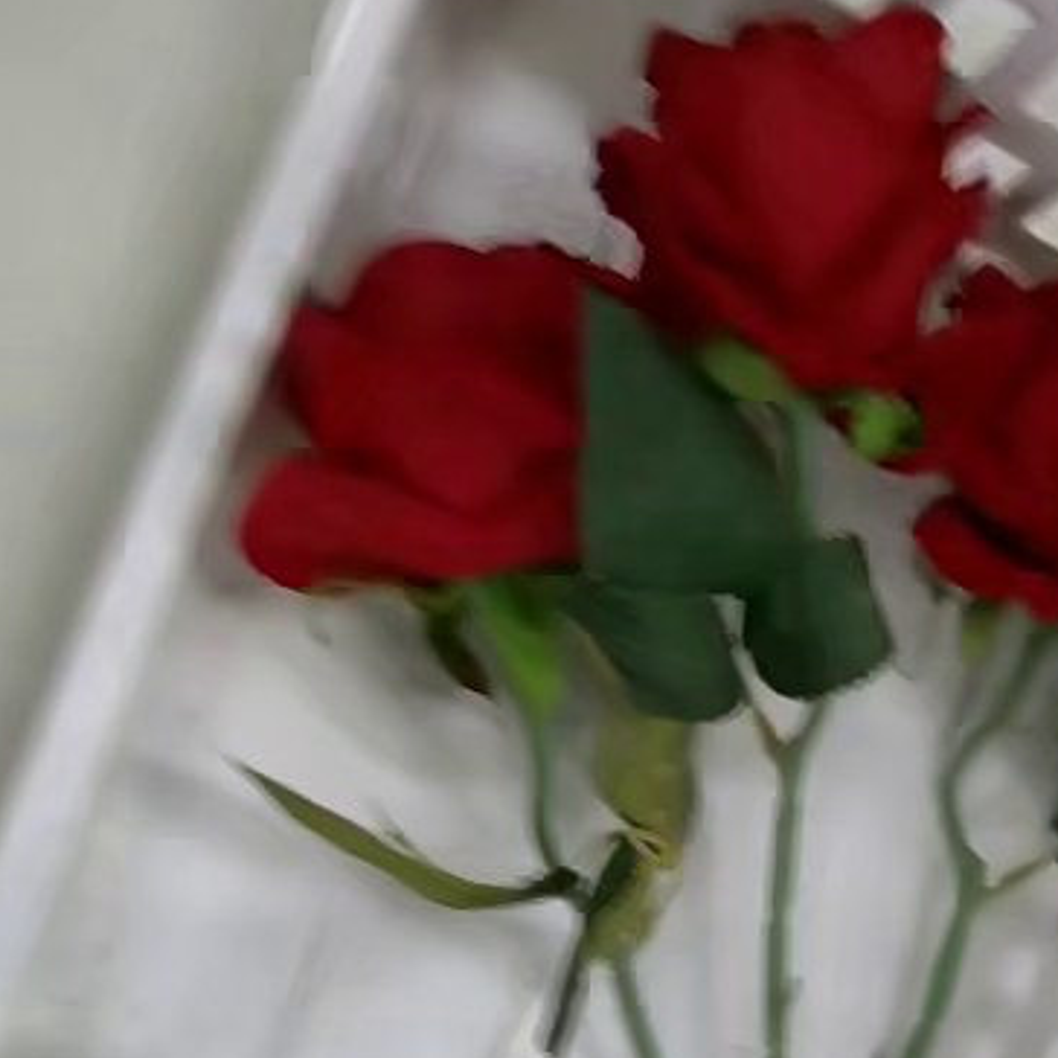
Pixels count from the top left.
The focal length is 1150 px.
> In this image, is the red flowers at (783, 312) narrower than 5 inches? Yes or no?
yes
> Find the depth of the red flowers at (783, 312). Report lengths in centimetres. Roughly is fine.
About 20 centimetres.
